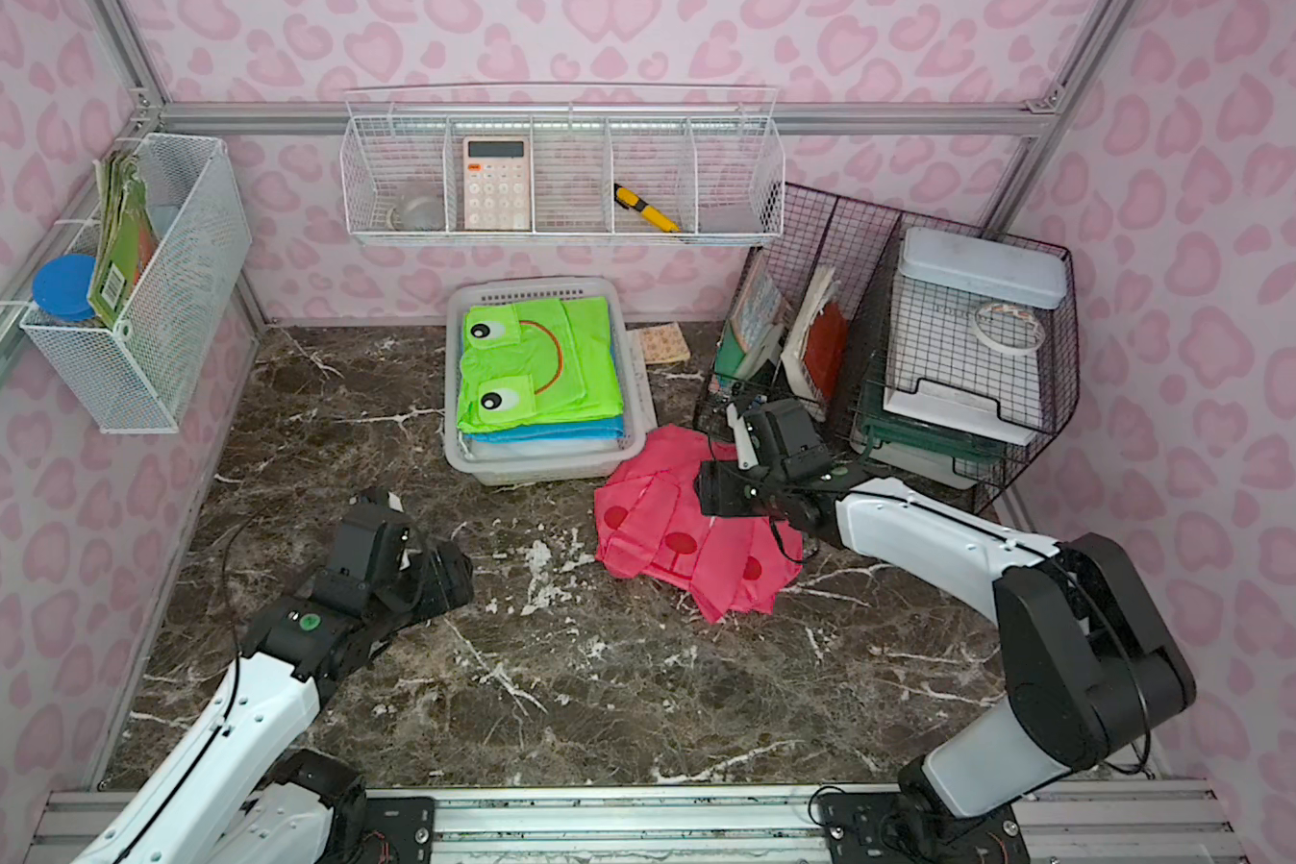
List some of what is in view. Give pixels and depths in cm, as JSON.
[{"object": "white plastic lidded box", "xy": [956, 349], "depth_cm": 90.7}, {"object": "green booklets in basket", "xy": [129, 232], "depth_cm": 74.3}, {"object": "white calculator", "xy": [496, 190], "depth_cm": 95.9}, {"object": "books in black rack", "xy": [814, 357], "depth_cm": 107.6}, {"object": "black wire rack", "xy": [955, 345], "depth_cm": 91.4}, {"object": "tan patterned card", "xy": [660, 344], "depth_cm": 119.1}]
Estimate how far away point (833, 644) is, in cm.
88.2
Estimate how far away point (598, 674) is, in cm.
85.9
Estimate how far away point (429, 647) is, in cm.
88.3
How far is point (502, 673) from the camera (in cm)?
86.2
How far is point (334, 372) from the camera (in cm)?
117.3
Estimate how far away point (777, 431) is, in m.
0.73
